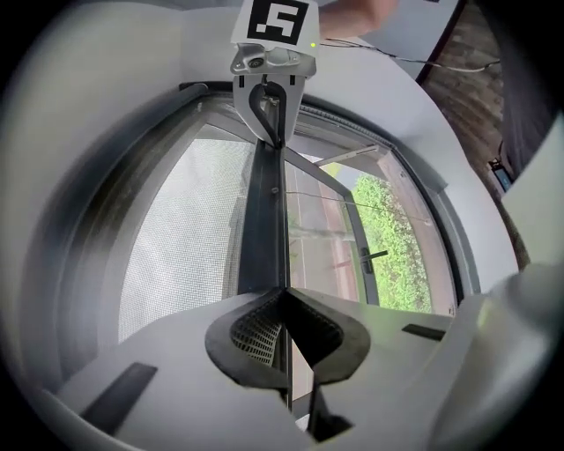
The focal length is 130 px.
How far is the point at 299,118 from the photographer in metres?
0.378

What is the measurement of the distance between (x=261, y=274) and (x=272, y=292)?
20mm

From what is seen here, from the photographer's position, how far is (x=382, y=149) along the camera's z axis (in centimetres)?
46.9

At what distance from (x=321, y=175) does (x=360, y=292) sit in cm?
56.1

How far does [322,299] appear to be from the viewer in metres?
0.080

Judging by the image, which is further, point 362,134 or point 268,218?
point 362,134

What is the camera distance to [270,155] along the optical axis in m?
0.161

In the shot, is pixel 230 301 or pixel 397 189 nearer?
pixel 230 301

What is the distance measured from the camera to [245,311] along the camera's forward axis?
6.3 cm

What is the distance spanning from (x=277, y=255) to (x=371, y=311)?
3.27 inches

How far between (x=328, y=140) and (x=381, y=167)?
33.2 centimetres

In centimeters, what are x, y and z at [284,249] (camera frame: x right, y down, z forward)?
(0.3, 2.2, 12.0)

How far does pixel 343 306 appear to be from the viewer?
0.219ft

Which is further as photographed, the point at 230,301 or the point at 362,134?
the point at 362,134

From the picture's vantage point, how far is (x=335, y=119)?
37.1 cm

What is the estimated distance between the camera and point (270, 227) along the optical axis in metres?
0.125

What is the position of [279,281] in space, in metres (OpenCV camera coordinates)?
(-0.001, 0.049, 0.110)

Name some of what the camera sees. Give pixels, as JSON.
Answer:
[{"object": "screen mesh", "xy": [186, 247]}]
